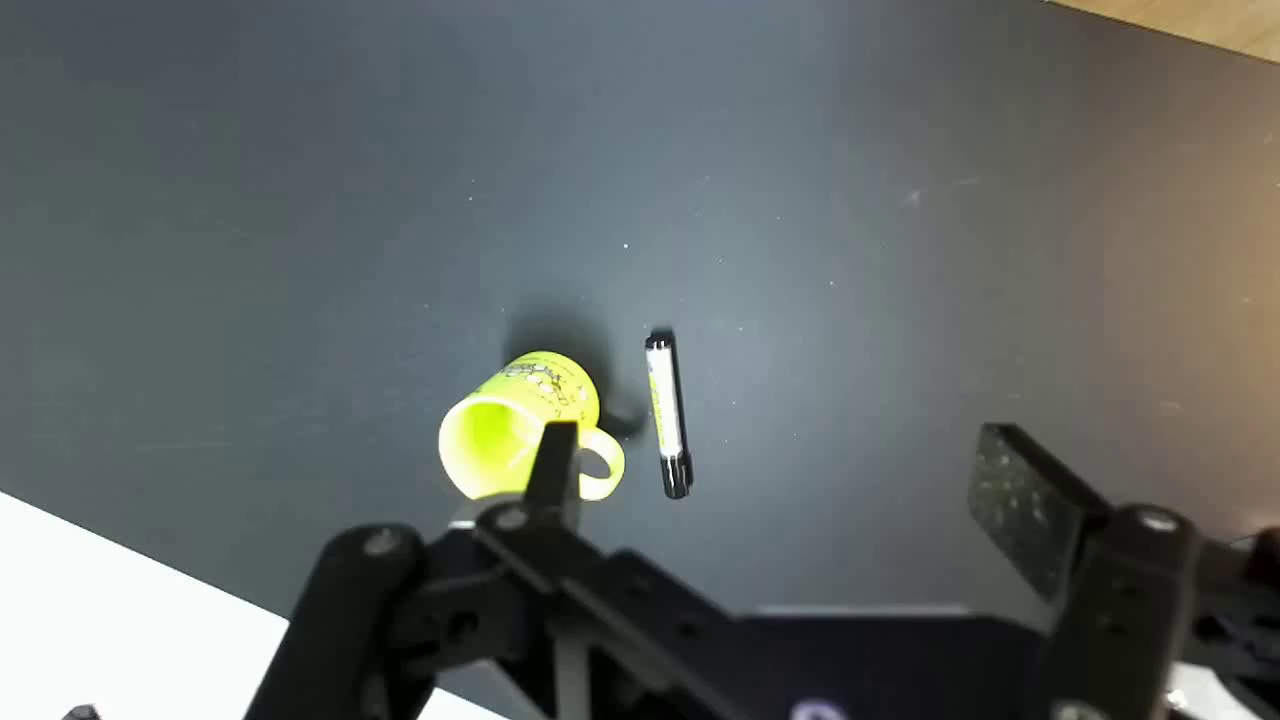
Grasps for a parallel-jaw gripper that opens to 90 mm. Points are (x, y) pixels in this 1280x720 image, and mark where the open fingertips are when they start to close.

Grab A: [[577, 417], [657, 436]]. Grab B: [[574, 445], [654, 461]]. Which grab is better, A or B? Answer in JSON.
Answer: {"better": "B", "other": "slips"}

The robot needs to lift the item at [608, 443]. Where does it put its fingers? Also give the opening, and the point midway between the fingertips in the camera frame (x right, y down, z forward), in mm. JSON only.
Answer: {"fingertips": [[590, 456], [639, 452]], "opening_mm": 39, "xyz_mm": [-22, 68, 552]}

